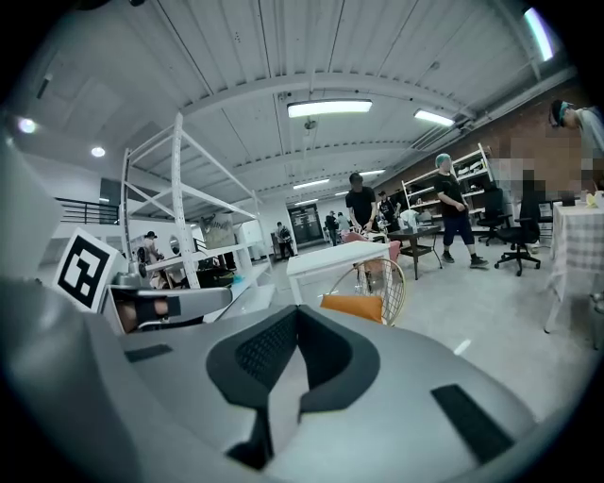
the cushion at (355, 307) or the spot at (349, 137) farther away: the spot at (349, 137)
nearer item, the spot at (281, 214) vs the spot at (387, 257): the spot at (387, 257)
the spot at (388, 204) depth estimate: 3.24 m
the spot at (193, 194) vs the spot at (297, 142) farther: the spot at (297, 142)
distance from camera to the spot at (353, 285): 2.14 m
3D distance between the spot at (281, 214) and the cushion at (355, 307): 4.79 m
